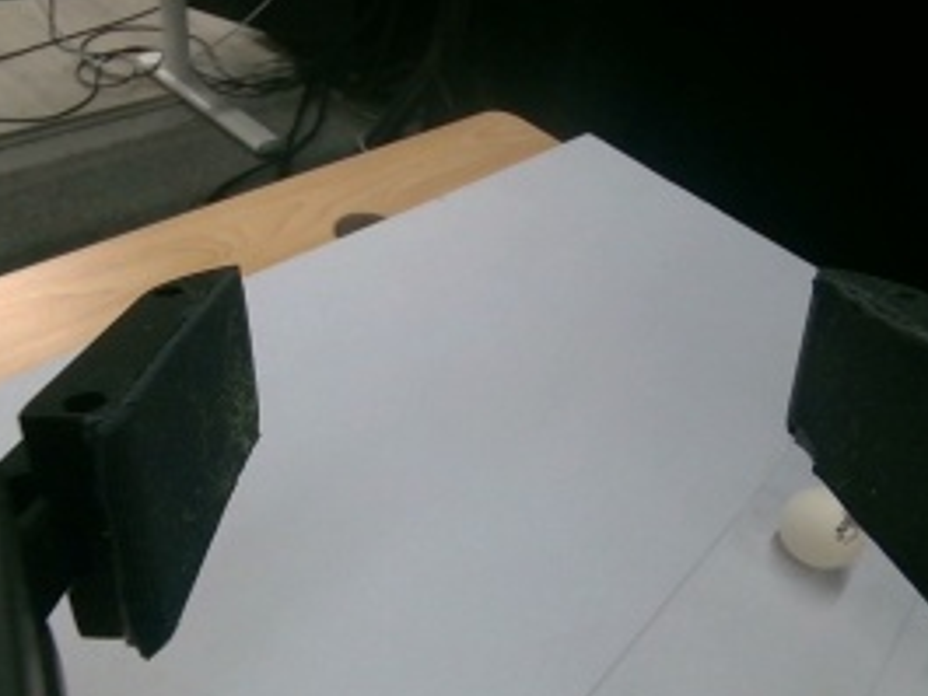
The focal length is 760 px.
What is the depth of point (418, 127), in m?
1.802
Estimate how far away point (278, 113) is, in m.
2.019
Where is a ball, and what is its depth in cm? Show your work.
Pixel: (817, 529)
Endpoints: (787, 501), (848, 562)
Apparent span = sqrt((848 - 787)^2 + (562 - 501)^2) = 86 px
Actual span ≈ 3.9 cm
Depth = focal length * actual span / apparent span = 760 * 3.9 / 86 = 34.5 cm
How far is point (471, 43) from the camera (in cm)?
165.6
